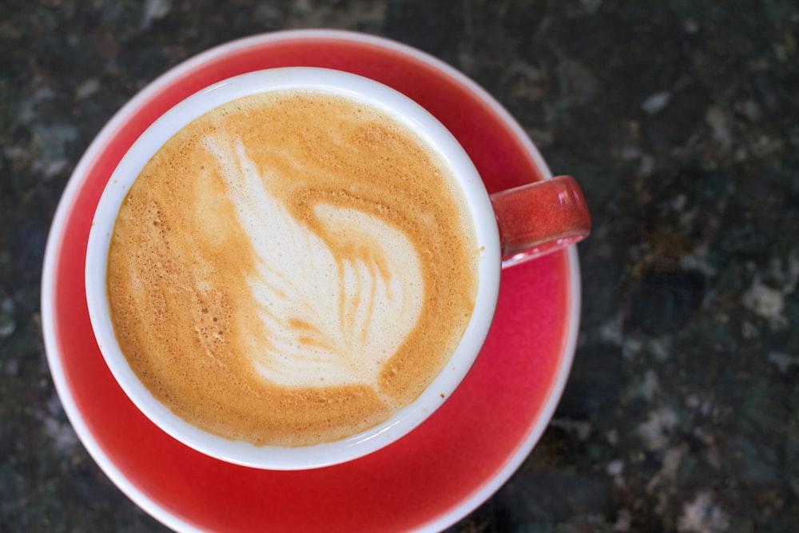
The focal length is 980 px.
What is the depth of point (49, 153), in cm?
30.2
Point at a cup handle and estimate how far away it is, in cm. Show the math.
Pixel: (540, 218)
Opposite edges: (499, 236), (585, 199)
Size in the image = sqrt((585 - 499)**2 + (236 - 199)**2) = 94 px
True size ~ 2.3 cm
Distance = focal length * true size / size in the image = 980 * 2.3 / 94 = 24.0 cm
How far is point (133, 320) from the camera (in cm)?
24.0
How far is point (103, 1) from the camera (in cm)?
30.5
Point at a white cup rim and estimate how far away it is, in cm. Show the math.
Pixel: (280, 83)
Opposite edges: (140, 409), (447, 131)
Size in the image = sqrt((447 - 140)**2 + (409 - 131)**2) = 414 px
True size ~ 10.1 cm
Distance = focal length * true size / size in the image = 980 * 10.1 / 414 = 23.9 cm
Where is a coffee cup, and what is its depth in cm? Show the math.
Pixel: (305, 267)
Opposite edges: (89, 315), (581, 199)
Size in the image = sqrt((581 - 89)**2 + (315 - 199)**2) = 505 px
True size ~ 12.5 cm
Distance = focal length * true size / size in the image = 980 * 12.5 / 505 = 24.3 cm
